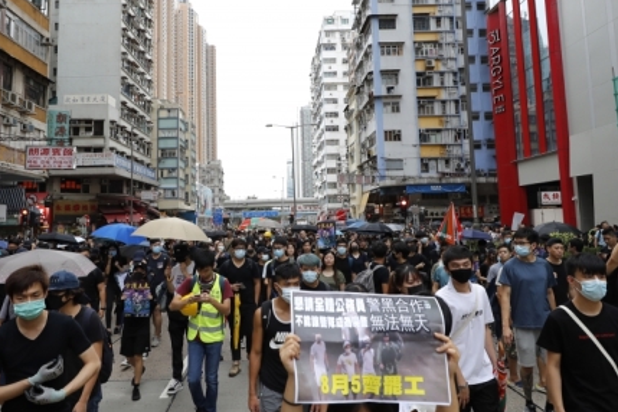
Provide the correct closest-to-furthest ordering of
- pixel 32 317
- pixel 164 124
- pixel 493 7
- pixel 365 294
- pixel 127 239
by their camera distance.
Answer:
pixel 365 294
pixel 32 317
pixel 127 239
pixel 493 7
pixel 164 124

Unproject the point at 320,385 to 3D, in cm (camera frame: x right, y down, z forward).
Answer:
(5, 70, 201)

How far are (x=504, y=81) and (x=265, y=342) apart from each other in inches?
1233

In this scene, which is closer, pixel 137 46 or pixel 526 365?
pixel 526 365

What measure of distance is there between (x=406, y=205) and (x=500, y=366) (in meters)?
35.3

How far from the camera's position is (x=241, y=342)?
9.19 metres

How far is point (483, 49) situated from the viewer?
44341mm

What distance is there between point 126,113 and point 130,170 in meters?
8.09

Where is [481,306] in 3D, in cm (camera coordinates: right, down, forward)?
(134, 77, 398)

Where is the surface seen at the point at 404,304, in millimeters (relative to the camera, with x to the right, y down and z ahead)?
(414, 429, 2244)

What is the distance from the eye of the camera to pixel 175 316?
6.79 m

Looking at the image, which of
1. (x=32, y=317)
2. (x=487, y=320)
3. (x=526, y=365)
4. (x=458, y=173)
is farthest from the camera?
(x=458, y=173)

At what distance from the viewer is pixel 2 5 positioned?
21407mm

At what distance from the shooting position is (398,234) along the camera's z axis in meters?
22.5

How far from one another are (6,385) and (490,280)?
6.83 m

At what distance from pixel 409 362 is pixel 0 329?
7.90ft

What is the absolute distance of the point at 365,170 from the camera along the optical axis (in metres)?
51.2

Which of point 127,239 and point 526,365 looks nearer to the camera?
point 526,365

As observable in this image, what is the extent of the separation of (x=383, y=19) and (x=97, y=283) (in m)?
43.5

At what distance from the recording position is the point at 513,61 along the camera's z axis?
30.6 meters

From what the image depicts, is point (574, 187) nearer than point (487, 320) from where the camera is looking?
No

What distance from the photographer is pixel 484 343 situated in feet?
13.1

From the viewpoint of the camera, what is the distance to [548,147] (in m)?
27.3
